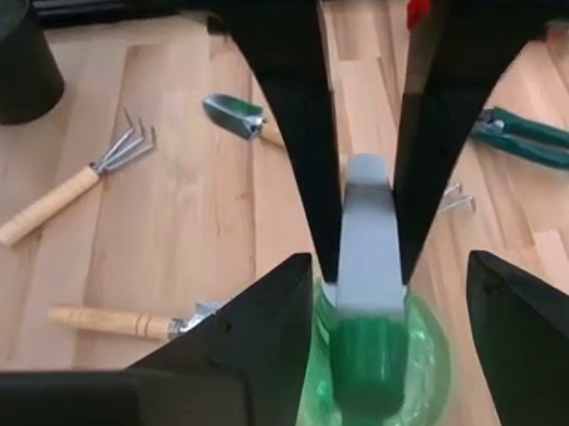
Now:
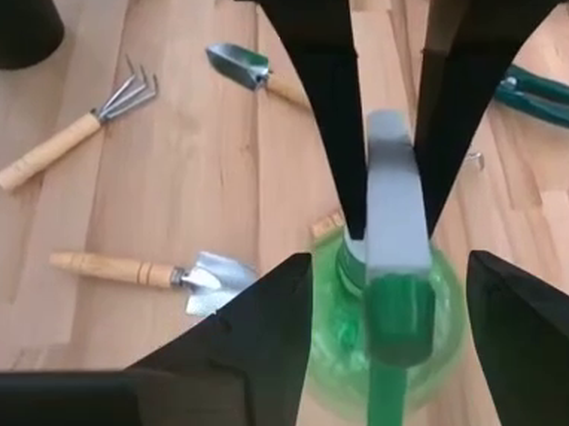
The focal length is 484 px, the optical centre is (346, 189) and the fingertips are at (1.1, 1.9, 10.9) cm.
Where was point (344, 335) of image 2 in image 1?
[322, 392]
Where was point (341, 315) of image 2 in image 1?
[319, 369]
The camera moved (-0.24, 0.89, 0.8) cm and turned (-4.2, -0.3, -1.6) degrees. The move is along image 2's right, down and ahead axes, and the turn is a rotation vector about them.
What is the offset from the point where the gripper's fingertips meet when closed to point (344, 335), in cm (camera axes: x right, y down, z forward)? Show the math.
In image 1: (322, 392)
Lens distortion: too large to triangulate
Depth ≈ 18.5 cm
Right of the camera = (x - centre x) · depth / focal length = (344 - 346) · 18.5 / 484 = -0.1 cm
Down from the camera = (y - centre y) · depth / focal length = (335 - 189) · 18.5 / 484 = 5.6 cm
From the fingertips = (right, down, depth) - fingertips = (-0.1, 5.6, 18.5) - (1.1, 1.9, 10.9) = (-1.2, 3.7, 7.6) cm
Between the fingers? no
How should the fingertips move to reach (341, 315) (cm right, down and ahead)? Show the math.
In image 1: (319, 369)
Lens distortion: too large to triangulate
Depth ≈ 18.7 cm
Right of the camera = (x - centre x) · depth / focal length = (341 - 346) · 18.7 / 484 = -0.2 cm
Down from the camera = (y - centre y) · depth / focal length = (315 - 189) · 18.7 / 484 = 4.9 cm
From the fingertips = (right, down, depth) - fingertips = (-0.2, 4.9, 18.7) - (1.1, 1.9, 10.9) = (-1.3, 3.0, 7.8) cm
Between the fingers? no
